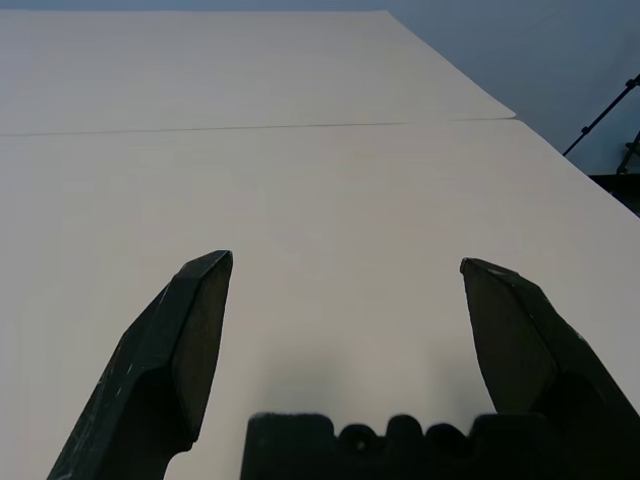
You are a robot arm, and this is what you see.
In the actual world, point (187, 382) is how far from point (167, 295), in centimeters?
Answer: 2.0 cm
how far away is point (425, 465) from the camera in this shot
A: 3.1 cm
B: 5.7 cm
Answer: B
What is the depth value of point (623, 464)?
A: 22.5 cm
B: 9.9 cm
C: 6.6 cm
D: 14.9 cm
Answer: C
For this image, determine the depth of point (185, 345).
A: 8.3 cm
B: 4.1 cm
C: 16.6 cm
Answer: A
Roughly how much farther back than point (308, 433) is point (167, 295)?
A: 1.6 cm
B: 3.0 cm
Answer: B
Report the depth value at point (189, 418).
A: 8.3 cm
B: 13.5 cm
Answer: A
